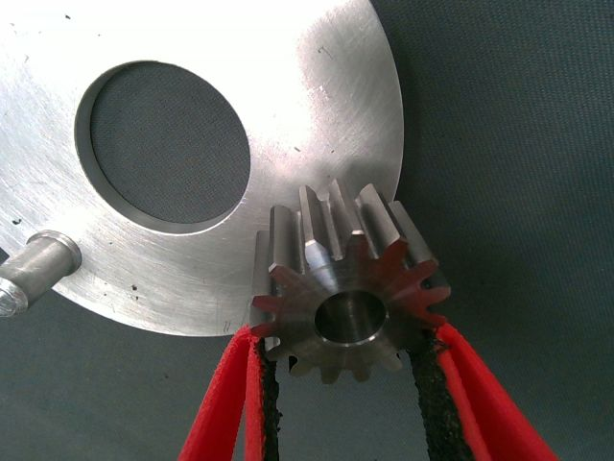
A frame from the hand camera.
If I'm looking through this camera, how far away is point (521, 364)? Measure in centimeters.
15.0 cm
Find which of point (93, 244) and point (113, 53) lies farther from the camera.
Point (93, 244)
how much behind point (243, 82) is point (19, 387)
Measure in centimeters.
6.9 cm
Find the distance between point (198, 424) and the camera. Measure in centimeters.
6.3 cm
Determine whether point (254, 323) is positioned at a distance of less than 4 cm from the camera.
No
